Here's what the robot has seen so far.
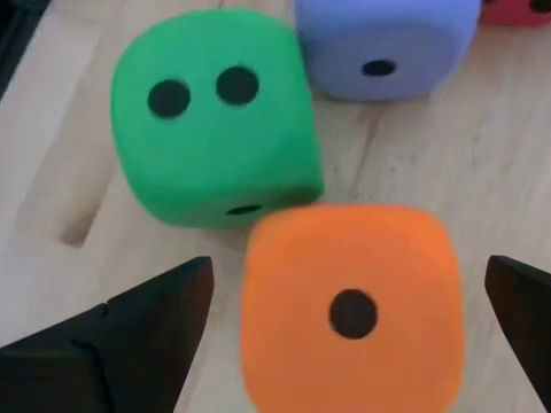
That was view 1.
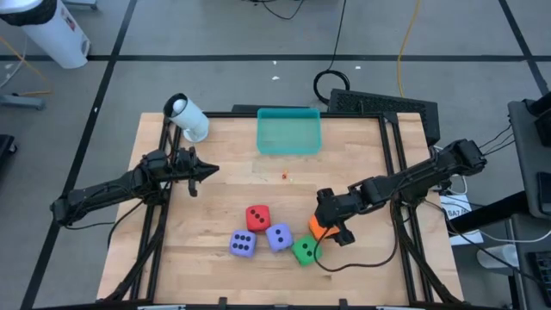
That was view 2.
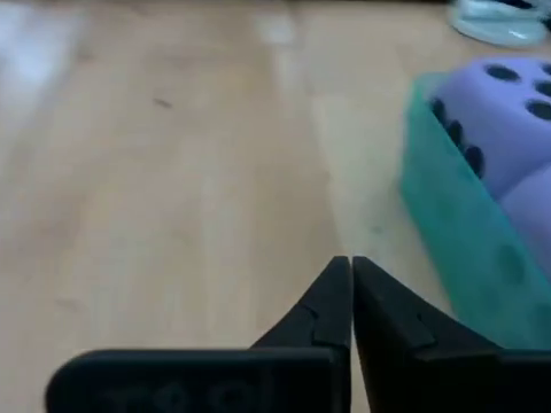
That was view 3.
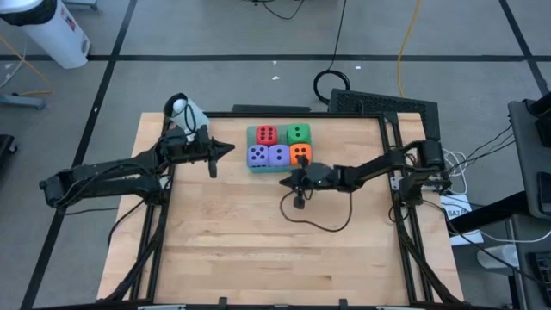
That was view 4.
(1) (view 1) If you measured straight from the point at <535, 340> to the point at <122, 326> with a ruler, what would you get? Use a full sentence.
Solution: The distance separating the point at <535, 340> and the point at <122, 326> is roughly 8.9 centimeters.
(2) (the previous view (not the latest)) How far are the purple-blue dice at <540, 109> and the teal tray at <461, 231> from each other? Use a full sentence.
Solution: The purple-blue dice at <540, 109> and the teal tray at <461, 231> are 6.9 centimeters apart.
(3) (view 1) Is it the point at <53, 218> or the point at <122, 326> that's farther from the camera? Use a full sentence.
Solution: Between the point at <53, 218> and the point at <122, 326>, the more distant from the lens is the point at <53, 218>.
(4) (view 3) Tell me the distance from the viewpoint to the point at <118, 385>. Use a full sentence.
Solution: The camera is separated from the point at <118, 385> by 4.1 centimeters.
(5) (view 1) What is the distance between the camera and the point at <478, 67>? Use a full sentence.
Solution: Relative to the camera, the point at <478, 67> sits at a depth of 21.6 centimeters.
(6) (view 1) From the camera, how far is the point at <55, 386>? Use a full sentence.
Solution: The range from the camera to the point at <55, 386> is 5.5 centimeters.
